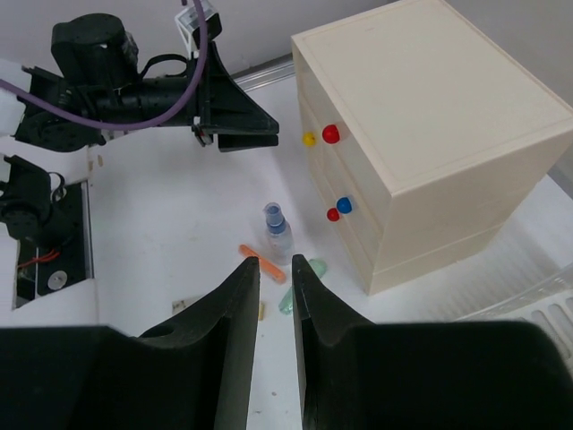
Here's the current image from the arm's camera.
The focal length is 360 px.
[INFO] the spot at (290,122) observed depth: 64 cm.
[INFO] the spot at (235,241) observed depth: 53 cm.
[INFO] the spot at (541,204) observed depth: 50 cm.
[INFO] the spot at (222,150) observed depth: 45 cm.
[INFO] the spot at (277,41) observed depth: 80 cm.
